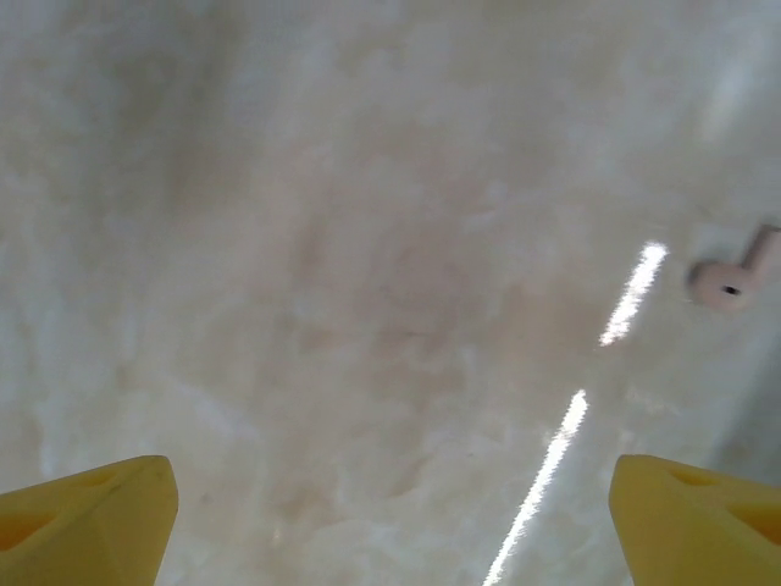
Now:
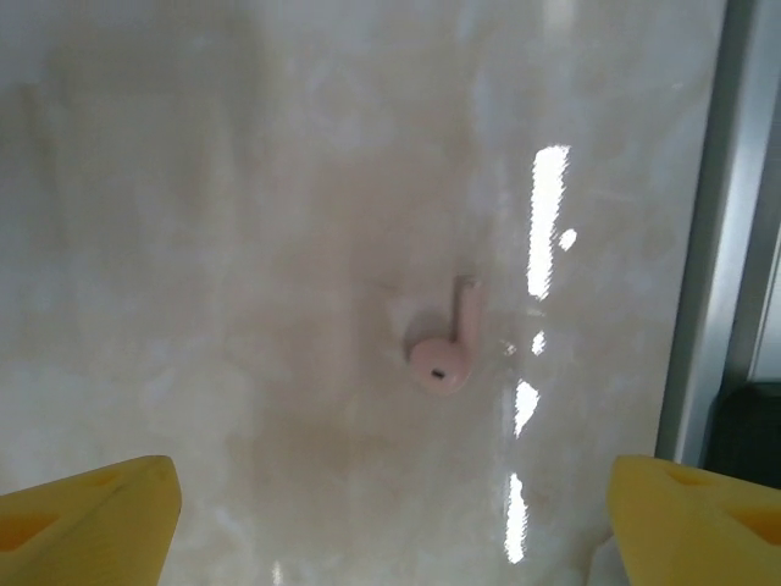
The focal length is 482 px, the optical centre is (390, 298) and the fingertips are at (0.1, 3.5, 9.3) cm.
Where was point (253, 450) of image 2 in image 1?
[530, 305]
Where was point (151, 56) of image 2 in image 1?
out of view
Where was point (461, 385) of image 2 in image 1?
[747, 304]
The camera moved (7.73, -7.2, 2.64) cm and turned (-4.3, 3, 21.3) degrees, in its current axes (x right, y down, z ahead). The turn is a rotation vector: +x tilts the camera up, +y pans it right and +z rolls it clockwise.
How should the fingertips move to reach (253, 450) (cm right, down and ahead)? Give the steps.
Match in image 1: (530, 305)
Lens distortion: small
With the camera's turn undone = (530, 305) rotated by (4.3, -3, -21.3) degrees = (491, 223)
Disparity in x = 491 - 253 = 238 px
Pixels from centre = 491 - 390 = 101 px
Depth = (focal length × move right - pixels from centre × move ahead) / disparity = (482 × 7.73 - 101 × 2.64) / 238 = (3725.86 - 266.64) / 238 = 3459.22 / 238 = 14.5 cm
Right of the camera = (x - centre x) × depth / focal length = (253 - 390) × 14.5 / 482 = -4.1 cm
Down from the camera = (y - centre y) × depth / focal length = (450 - 298) × 14.5 / 482 = 4.6 cm
From the fingertips = (right, down, depth) - fingertips = (-4.1, 4.6, 14.5) - (0.1, 3.5, 9.3) = (-4.2, 1.1, 5.2) cm
Would closing now pinch that exact spot? no
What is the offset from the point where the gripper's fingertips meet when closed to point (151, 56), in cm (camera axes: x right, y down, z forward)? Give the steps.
Match in image 1: out of view, so can't triangulate
Depth by eye ≈ 11.6 cm
Right of the camera = (x - centre x) × depth / focal length = (151 - 390) × 11.6 / 482 = -5.8 cm
Down from the camera = (y - centre y) × depth / focal length = (56 - 298) × 11.6 / 482 = -5.8 cm
From the fingertips = (right, down, depth) - fingertips = (-5.8, -5.8, 11.6) - (0.1, 3.5, 9.3) = (-5.9, -9.3, 2.3) cm
Would closing now pinch that exact spot? no
